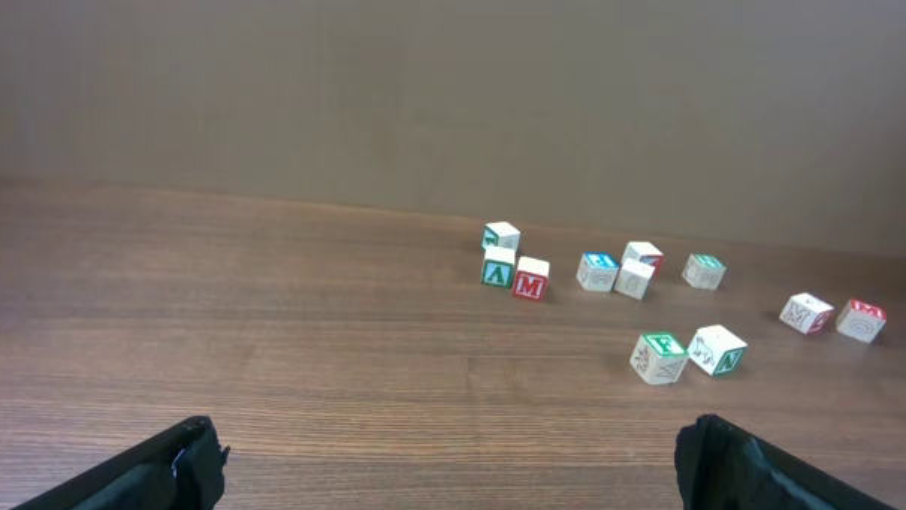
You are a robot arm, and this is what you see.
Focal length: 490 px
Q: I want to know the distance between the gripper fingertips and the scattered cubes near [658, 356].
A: Around 327 mm to the scattered cubes near [658, 356].
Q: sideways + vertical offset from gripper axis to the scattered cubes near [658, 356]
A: You'd move 158 mm to the right and 155 mm down.
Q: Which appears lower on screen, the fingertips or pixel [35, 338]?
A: In the shot, the fingertips appear lower than pixel [35, 338].
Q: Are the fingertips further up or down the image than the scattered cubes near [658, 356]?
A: The fingertips are further down in the image.
